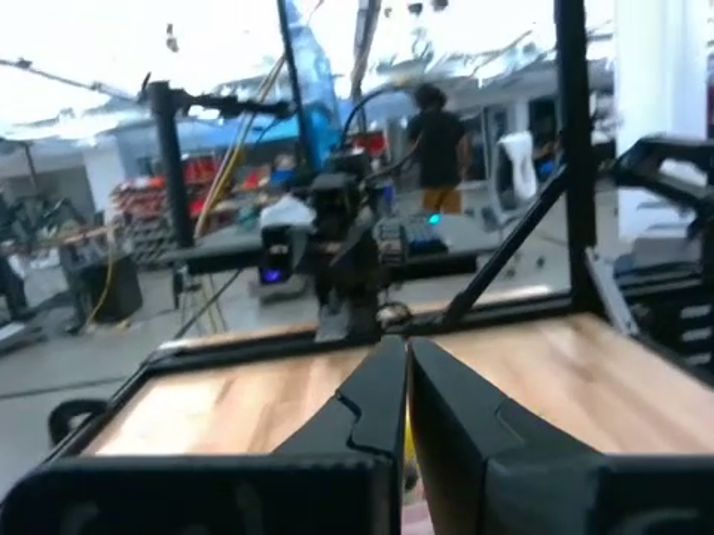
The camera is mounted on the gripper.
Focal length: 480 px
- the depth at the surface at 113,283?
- 382 cm
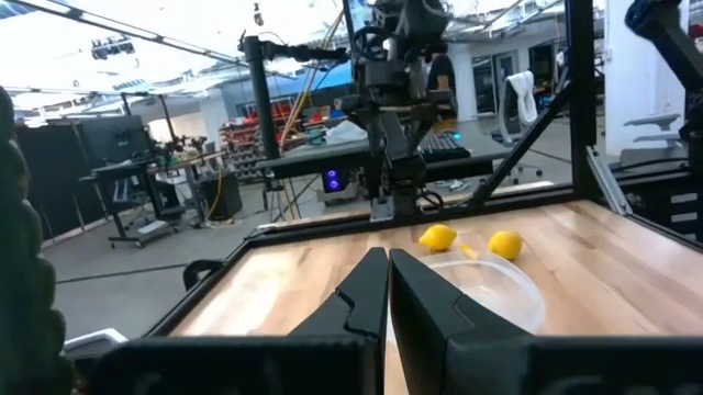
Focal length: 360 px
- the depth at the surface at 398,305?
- 9 cm
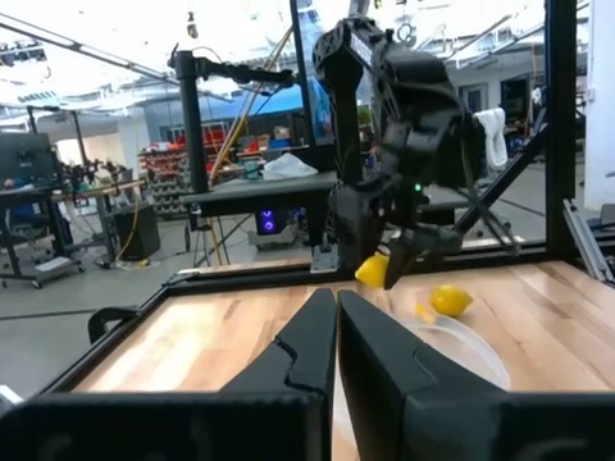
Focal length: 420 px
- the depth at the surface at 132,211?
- 397 cm
